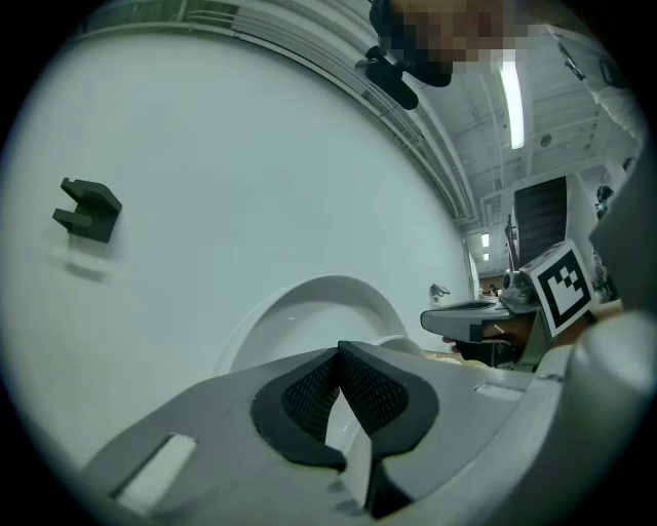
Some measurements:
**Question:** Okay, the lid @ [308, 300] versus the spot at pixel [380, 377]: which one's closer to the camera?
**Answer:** It's the spot at pixel [380, 377].

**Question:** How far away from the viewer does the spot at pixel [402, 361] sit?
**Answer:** Its depth is about 7.2 cm.

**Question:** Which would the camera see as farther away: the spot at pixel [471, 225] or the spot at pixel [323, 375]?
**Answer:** I think the spot at pixel [471, 225].

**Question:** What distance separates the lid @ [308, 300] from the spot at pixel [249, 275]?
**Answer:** ~22.5 cm

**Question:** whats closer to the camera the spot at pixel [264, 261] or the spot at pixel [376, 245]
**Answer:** The spot at pixel [264, 261] is nearer.

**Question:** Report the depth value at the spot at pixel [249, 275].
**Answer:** Looks like 34.6 cm.

